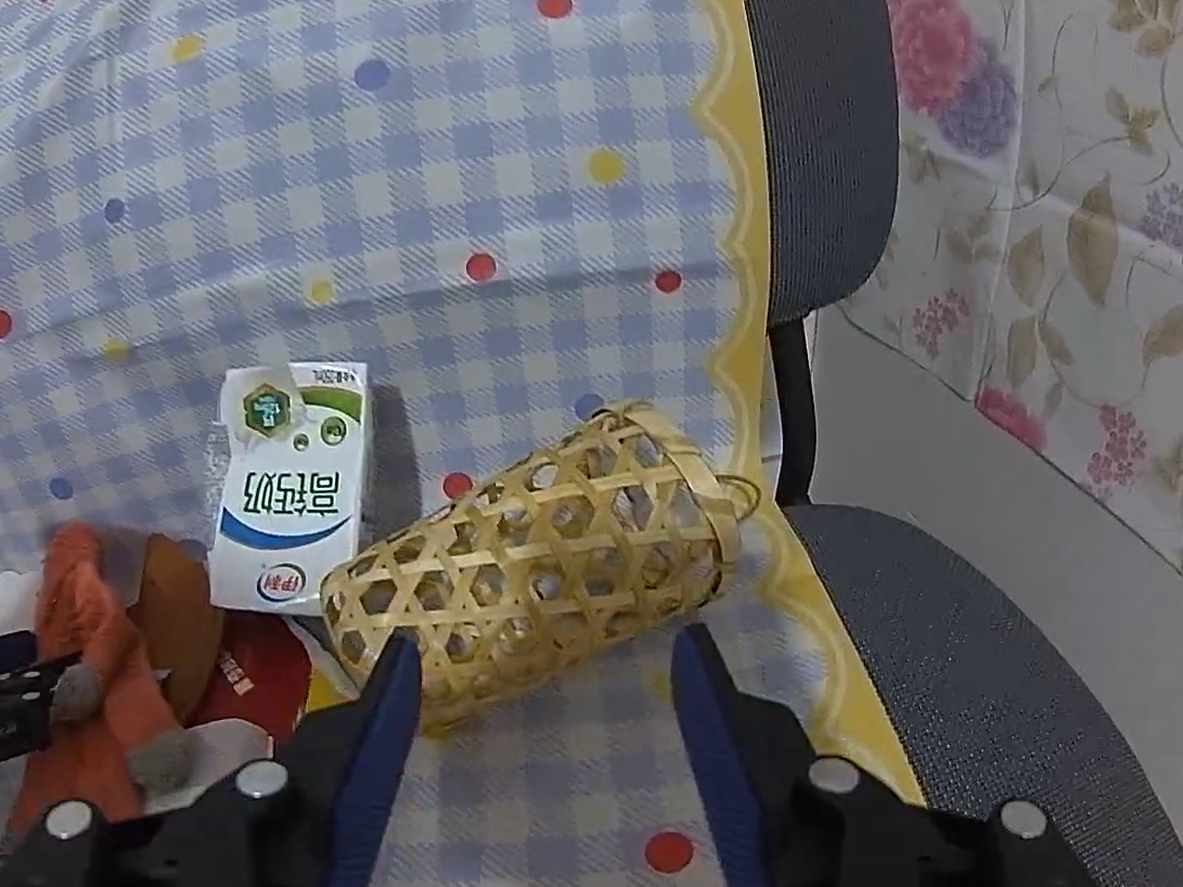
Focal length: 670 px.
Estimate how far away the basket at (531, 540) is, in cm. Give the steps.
Real span ≈ 7.1 cm
Edge pixels: (491, 475), (598, 652)
Span in pixels = sqrt((598 - 491)^2 + (652 - 475)^2) = 207 px
Depth = focal length * real span / span in pixels = 670 * 7.1 / 207 = 23.0 cm
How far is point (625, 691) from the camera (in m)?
0.243
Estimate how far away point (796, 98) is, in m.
0.243
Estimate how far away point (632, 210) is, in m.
0.267
